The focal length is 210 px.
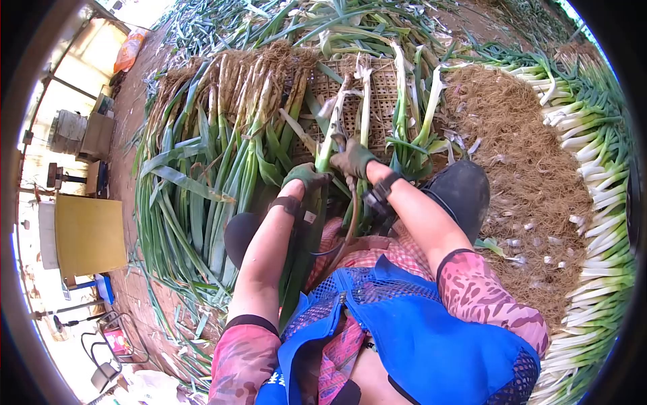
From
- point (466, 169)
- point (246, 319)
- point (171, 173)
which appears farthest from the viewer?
point (171, 173)

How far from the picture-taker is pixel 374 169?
16.26 inches

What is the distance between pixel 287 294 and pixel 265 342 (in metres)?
0.218

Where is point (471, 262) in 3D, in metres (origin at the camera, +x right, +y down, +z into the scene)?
(0.203, 0.077, 0.234)

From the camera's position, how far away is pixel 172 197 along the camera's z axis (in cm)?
58.1

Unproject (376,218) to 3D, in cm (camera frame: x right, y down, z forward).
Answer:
(17.5, 3.7, 73.0)

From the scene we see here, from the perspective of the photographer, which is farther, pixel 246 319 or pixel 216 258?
pixel 216 258

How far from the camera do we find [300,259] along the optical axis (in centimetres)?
44.7

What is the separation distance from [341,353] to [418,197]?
295mm

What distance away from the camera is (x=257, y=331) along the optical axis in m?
0.213

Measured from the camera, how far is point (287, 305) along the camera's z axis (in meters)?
0.409

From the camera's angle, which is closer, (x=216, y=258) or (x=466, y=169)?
(x=466, y=169)

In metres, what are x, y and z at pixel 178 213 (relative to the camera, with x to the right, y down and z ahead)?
(-0.517, 0.021, 0.585)

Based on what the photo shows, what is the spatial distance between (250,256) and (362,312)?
0.203 m

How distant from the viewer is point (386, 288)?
0.851ft

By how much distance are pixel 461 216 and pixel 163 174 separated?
2.724 feet

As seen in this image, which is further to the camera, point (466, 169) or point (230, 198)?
point (230, 198)

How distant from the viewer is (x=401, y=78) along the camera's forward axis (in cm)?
61.2

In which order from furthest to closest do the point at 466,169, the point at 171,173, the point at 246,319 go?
the point at 171,173 → the point at 466,169 → the point at 246,319

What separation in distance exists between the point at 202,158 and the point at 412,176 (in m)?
0.728

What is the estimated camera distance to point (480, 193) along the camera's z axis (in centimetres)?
35.7

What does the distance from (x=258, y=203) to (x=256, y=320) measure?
0.408 m

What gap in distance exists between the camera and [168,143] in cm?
53.2
